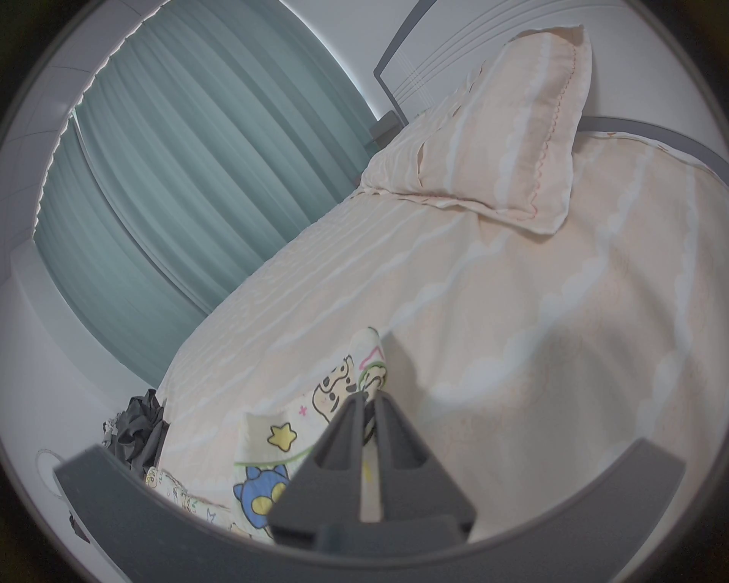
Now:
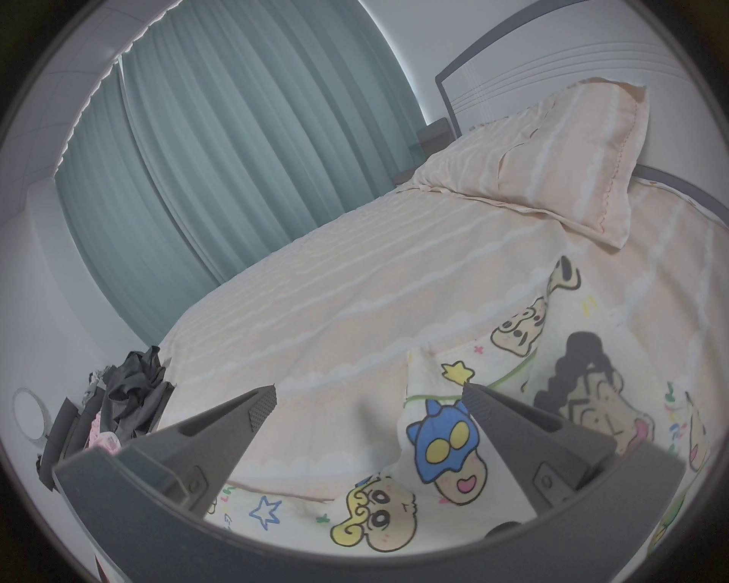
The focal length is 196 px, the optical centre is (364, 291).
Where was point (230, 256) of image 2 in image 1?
[211, 285]
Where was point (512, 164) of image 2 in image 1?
[429, 154]
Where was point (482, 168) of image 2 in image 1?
[407, 164]
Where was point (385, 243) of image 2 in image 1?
[320, 264]
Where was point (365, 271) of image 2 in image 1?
[296, 300]
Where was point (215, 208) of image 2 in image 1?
[187, 243]
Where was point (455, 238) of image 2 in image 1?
[371, 253]
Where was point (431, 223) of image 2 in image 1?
[360, 235]
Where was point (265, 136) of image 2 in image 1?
[221, 165]
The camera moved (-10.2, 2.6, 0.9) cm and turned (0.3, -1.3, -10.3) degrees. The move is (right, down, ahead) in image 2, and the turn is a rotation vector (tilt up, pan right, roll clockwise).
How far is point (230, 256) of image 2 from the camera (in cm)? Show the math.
Same point in image 1: (211, 285)
Lens distortion: too large to triangulate
Estimated depth ≈ 119.9 cm
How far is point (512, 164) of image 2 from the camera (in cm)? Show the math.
Same point in image 1: (429, 154)
Lens distortion: too large to triangulate
Estimated depth ≈ 23.5 cm
